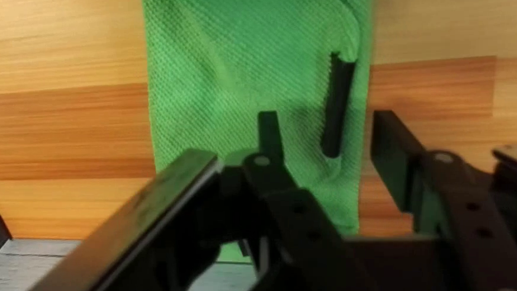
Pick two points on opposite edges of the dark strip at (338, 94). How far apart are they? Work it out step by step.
Physical span ≈ 4.6 cm
Endpoints: (331, 158), (343, 60)
Apparent span = √((343 − 331)² + (158 − 60)²) = 99 px
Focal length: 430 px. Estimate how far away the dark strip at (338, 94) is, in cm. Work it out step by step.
Depth = focal length × physical span / apparent span = 430 × 4.6 / 99 = 20.0 cm
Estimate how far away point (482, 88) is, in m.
0.195
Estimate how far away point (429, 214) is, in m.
0.112
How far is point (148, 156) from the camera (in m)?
0.252
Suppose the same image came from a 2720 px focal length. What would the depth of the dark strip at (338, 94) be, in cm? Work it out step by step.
Depth = focal length × physical span / apparent span = 2720 × 4.6 / 99 = 126.4 cm
